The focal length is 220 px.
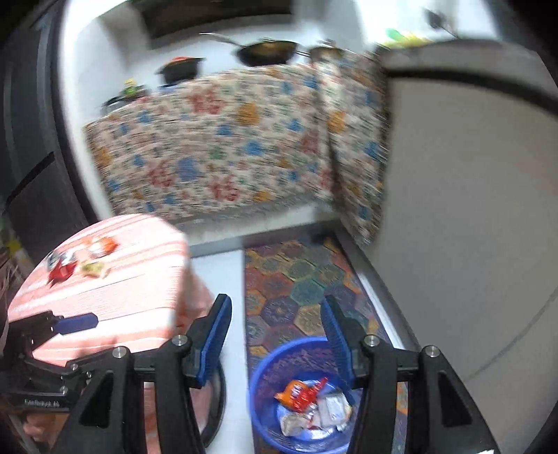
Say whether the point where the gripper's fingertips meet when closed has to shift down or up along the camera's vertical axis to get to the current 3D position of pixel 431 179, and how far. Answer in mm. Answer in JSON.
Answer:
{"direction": "up", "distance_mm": 170}

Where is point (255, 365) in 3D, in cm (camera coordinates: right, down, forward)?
(-6.2, 38.7, 59.5)

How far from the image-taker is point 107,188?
0.693 meters

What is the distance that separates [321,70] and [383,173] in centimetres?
43.4

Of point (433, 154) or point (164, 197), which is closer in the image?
point (433, 154)

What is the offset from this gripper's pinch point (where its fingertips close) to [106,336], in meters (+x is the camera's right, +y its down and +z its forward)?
(-0.230, 0.092, 0.073)

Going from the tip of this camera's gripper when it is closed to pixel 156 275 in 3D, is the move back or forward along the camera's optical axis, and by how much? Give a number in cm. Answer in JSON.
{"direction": "forward", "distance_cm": 17.0}

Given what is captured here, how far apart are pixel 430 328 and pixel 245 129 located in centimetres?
84.7

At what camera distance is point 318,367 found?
45.3 cm

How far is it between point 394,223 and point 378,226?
3.53 inches

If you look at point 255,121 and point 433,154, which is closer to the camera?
point 433,154

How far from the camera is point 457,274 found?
12.57 inches

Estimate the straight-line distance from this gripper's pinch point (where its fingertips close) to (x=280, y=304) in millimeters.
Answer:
678

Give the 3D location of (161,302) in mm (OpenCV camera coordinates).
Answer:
(-153, 82, 253)

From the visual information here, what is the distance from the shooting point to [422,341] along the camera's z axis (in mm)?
448

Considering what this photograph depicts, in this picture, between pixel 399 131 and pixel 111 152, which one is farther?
pixel 111 152

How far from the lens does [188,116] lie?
1.999 ft

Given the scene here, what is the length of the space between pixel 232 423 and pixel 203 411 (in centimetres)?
20.9

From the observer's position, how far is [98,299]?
0.846ft

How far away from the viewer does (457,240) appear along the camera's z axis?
31.1cm

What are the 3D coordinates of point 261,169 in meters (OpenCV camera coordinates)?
(-0.053, -0.277, 0.787)

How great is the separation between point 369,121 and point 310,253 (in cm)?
64.2

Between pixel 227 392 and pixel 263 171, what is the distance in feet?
2.556

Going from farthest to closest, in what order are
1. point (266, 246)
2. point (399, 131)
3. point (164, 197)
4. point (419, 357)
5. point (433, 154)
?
point (266, 246) > point (164, 197) > point (399, 131) > point (433, 154) > point (419, 357)

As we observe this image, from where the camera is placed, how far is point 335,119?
1.963ft

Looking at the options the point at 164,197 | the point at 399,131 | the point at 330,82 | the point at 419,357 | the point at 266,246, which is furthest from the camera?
the point at 266,246

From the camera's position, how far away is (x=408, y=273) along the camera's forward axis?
0.511m
